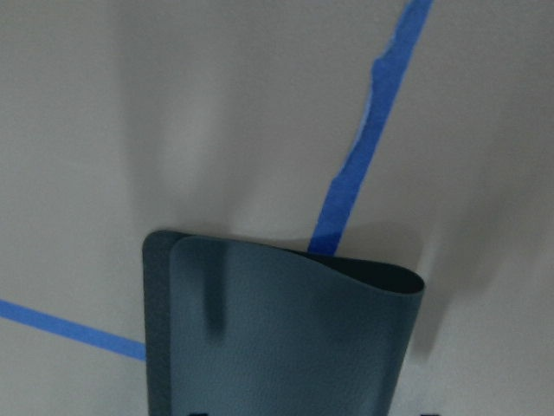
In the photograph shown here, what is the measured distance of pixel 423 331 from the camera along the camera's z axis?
0.160 metres

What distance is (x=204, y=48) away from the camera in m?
0.128

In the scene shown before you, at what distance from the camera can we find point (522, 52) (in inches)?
4.59

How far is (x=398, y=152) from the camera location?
0.133m

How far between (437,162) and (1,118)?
6.15 inches

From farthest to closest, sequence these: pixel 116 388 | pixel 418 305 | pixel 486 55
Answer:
1. pixel 116 388
2. pixel 418 305
3. pixel 486 55

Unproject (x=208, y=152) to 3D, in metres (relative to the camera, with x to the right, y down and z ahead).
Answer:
(-0.024, -0.019, 0.141)

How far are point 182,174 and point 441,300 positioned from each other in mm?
109

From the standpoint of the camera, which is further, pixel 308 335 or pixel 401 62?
pixel 308 335

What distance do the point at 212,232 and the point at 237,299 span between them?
1.07 inches

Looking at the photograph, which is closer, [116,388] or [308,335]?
[308,335]

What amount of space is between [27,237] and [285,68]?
0.127 metres

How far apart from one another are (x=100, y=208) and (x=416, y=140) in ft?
0.391

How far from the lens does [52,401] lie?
8.09 inches

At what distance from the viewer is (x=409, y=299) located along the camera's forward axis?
0.447ft

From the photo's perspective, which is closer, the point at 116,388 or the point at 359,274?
the point at 359,274

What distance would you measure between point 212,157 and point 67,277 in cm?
8.8

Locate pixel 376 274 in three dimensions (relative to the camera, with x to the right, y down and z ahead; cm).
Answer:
(3.6, 2.5, 14.6)

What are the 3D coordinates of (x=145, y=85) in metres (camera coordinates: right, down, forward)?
(-0.044, -0.041, 0.135)

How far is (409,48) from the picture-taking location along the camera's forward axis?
0.120m

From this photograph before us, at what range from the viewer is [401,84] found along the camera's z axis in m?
0.124

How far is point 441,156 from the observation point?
13.1 cm

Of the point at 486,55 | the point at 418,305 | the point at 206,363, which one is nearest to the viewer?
the point at 486,55
